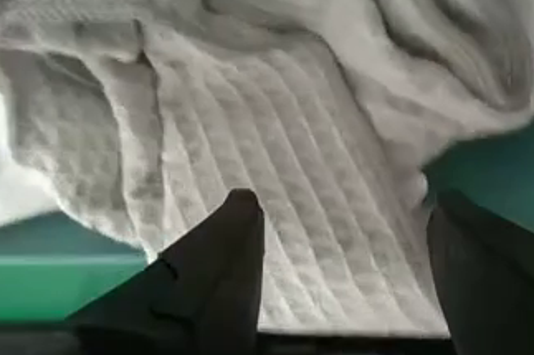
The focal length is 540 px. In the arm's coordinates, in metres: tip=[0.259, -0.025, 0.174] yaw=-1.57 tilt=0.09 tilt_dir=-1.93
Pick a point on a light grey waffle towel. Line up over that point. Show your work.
Light grey waffle towel: pixel (255, 136)
Going straight down, the gripper lands at: (318, 137)
Gap right in the image ≈ -0.018 m
Gap up in the image ≈ -0.001 m
Image right, in the arm's axes = (cos(yaw), sin(yaw)) = (cos(-1.57), sin(-1.57)) = (0.001, -1.000)
Image up, in the arm's axes = (-sin(yaw), cos(yaw)) = (1.000, 0.001)
Move = gap right · image right + gap up · image up = -0.018 · (0.001, -1.000) + (-0.001) · (1.000, 0.001) = (-0.001, 0.018) m
Goal = tip + move = (0.259, -0.025) + (-0.001, 0.018) = (0.258, -0.007) m
Length of the move = √((-0.001)² + 0.018²) = 0.018 m
Lined up before moving (within 0.02 m)? 0.018 < 0.02, so yes
